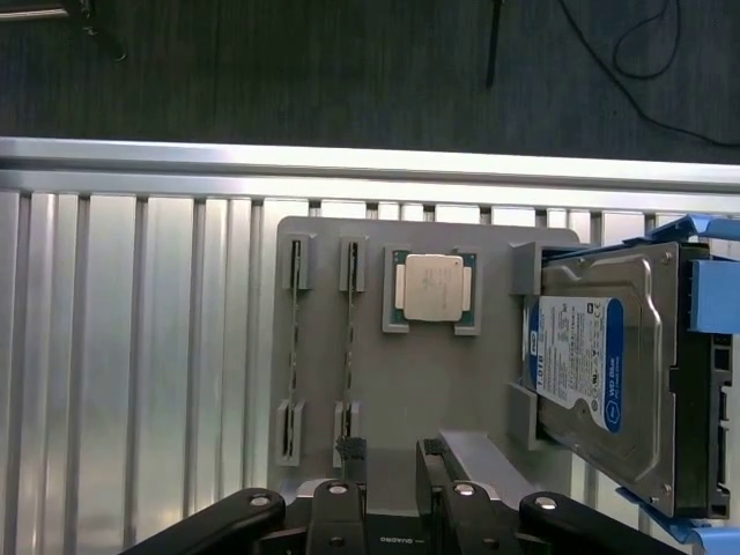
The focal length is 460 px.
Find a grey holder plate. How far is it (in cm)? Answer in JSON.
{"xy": [439, 392], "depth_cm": 30.6}
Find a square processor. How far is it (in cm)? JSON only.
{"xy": [431, 287], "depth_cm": 29.5}
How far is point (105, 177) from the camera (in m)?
0.315
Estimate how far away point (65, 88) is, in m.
1.136
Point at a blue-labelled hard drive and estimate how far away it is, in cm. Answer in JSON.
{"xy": [578, 371], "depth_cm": 22.7}
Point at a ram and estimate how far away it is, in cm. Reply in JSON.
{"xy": [348, 347], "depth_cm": 30.1}
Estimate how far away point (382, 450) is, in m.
0.303
